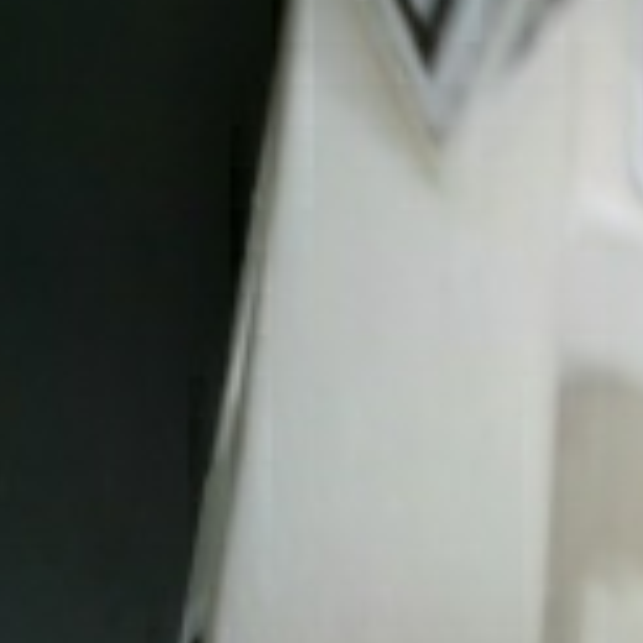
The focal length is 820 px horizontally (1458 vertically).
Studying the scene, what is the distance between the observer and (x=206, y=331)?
0.612 feet

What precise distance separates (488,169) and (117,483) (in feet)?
0.401

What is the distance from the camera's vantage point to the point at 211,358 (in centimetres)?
18.7

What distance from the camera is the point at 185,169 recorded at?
18.2 centimetres

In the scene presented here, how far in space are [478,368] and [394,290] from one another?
0.010 metres

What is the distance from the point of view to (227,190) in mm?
183

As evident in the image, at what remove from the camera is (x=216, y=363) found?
0.615 ft

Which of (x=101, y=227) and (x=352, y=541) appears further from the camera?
(x=101, y=227)

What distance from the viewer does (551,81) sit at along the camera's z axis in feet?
0.310

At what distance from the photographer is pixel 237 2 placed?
0.179 meters

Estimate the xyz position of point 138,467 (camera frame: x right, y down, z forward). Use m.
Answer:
(-0.042, 0.019, 0.189)

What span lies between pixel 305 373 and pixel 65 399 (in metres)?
0.119

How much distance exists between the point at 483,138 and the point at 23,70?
0.395ft

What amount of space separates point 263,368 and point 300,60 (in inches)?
0.75

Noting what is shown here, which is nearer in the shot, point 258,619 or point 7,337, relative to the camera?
point 258,619

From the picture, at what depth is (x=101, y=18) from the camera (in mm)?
178

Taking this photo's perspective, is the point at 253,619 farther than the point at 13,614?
No

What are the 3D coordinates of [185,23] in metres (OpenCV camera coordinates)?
(-0.029, -0.035, 0.179)

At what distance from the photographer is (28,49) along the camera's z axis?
178mm

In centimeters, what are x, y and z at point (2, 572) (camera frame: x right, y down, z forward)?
(-7.2, 3.2, 19.0)
